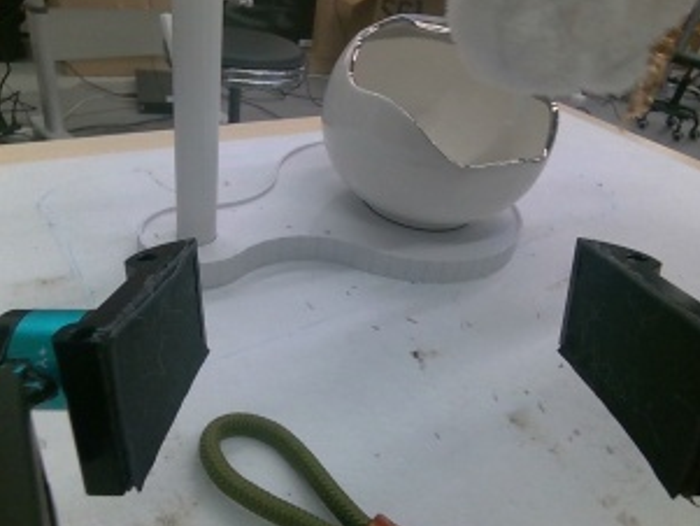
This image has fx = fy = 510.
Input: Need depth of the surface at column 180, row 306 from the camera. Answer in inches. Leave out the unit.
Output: 3.6
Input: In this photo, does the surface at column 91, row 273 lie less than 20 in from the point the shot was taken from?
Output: yes
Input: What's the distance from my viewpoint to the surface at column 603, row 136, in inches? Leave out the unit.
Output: 23.8
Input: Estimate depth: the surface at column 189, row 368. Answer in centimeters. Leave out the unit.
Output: 9.4
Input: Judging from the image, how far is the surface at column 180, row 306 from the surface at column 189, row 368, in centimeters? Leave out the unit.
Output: 1.3
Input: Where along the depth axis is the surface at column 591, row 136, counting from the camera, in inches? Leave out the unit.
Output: 23.5
